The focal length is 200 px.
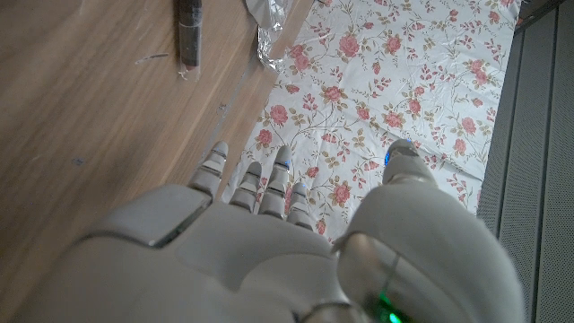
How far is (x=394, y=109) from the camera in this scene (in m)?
0.740

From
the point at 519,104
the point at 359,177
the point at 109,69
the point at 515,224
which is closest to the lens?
the point at 109,69

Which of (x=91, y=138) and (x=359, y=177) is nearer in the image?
(x=91, y=138)

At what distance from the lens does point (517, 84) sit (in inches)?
58.22

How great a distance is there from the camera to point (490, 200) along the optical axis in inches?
52.11

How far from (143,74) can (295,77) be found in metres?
0.602

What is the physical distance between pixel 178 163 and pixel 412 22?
989 mm

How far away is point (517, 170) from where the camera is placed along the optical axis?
1.281 meters

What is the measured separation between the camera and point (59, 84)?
0.121 meters

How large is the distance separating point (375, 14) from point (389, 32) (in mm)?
89

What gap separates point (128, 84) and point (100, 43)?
0.113 ft

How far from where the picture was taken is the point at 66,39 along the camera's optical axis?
0.380 ft

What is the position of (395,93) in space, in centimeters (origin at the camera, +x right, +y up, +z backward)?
(39.0, 25.9, -74.9)

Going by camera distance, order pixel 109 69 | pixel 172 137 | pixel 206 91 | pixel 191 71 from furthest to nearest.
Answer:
1. pixel 206 91
2. pixel 172 137
3. pixel 191 71
4. pixel 109 69

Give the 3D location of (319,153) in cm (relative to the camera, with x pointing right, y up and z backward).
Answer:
(10.0, 4.7, -69.4)

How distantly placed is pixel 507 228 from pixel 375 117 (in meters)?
1.220

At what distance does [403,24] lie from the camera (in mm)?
799

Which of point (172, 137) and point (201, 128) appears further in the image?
point (201, 128)

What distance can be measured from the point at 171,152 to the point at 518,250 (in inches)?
67.73

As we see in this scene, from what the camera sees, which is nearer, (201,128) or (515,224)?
(201,128)

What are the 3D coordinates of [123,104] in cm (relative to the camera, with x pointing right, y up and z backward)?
(-14.0, 4.9, -16.7)

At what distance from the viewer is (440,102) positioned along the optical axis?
76.5 centimetres

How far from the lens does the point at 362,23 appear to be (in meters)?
0.783
